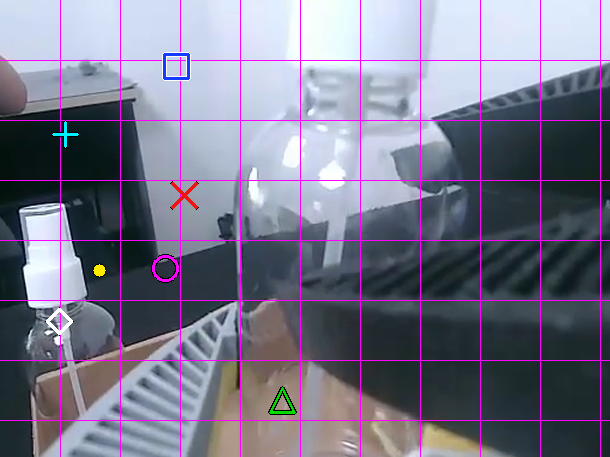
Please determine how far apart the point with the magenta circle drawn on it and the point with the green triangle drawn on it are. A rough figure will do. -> 0.4 m.
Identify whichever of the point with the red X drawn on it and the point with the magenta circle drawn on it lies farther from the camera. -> The point with the red X drawn on it.
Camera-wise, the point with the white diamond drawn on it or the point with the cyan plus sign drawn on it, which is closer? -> The point with the white diamond drawn on it.
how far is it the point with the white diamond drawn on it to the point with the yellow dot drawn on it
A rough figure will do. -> 1.4 m.
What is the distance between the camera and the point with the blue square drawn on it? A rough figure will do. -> 1.6 m.
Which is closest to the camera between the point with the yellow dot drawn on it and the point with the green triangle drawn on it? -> The point with the green triangle drawn on it.
